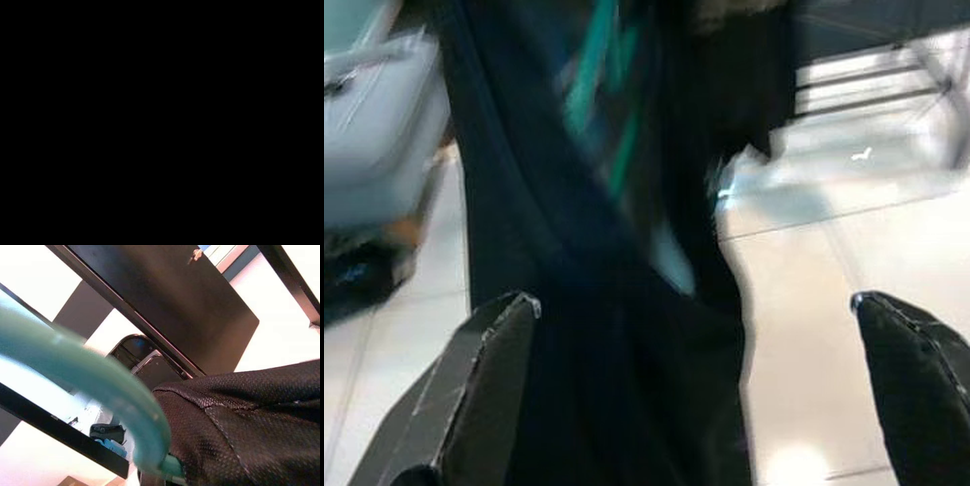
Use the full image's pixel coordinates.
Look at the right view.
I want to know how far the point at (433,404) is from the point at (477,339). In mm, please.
Roughly 14 mm
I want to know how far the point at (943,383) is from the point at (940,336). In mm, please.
Roughly 10 mm
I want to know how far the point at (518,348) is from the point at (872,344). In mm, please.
Roughly 66 mm
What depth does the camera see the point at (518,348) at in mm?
Roughly 97 mm
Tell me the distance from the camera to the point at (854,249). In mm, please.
Roughly 1142 mm
